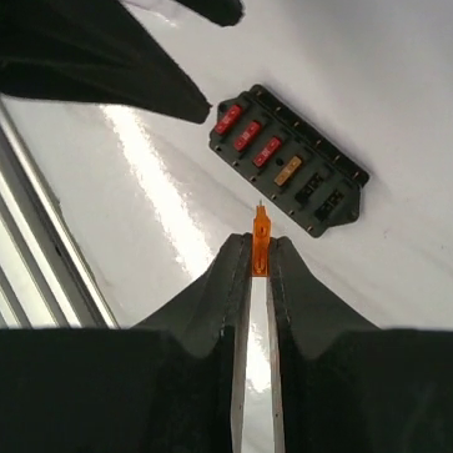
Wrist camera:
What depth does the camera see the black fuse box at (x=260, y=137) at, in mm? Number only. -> 289
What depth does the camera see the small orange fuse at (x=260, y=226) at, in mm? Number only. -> 143
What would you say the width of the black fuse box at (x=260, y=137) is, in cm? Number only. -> 5.1
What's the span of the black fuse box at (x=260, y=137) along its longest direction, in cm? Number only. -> 11.6
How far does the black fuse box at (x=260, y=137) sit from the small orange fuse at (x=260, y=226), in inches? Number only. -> 6.0
